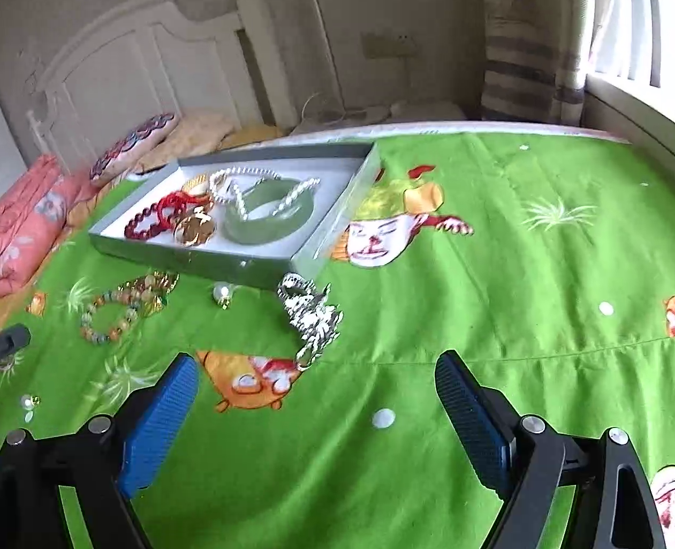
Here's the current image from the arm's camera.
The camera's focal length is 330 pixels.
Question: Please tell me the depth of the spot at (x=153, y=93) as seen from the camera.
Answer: The scene depth at the spot at (x=153, y=93) is 39.1 in.

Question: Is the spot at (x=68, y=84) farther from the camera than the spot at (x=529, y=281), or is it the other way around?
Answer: In this photo, of the spot at (x=68, y=84) and the spot at (x=529, y=281), the more distant one is the spot at (x=68, y=84).

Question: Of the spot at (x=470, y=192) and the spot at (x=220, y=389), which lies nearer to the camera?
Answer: Comparing how far the spot at (x=470, y=192) and the spot at (x=220, y=389) are from the camera, the nearer is the spot at (x=220, y=389).

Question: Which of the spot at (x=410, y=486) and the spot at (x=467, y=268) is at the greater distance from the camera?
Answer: Looking at the spot at (x=410, y=486) and the spot at (x=467, y=268), the one further back is the spot at (x=467, y=268).

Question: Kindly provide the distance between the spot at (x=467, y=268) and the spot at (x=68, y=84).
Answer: Taking depth into account, the spot at (x=467, y=268) and the spot at (x=68, y=84) are 69.5 in apart.

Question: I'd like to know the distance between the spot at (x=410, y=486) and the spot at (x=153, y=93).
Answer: The spot at (x=410, y=486) and the spot at (x=153, y=93) are 54.9 in apart.

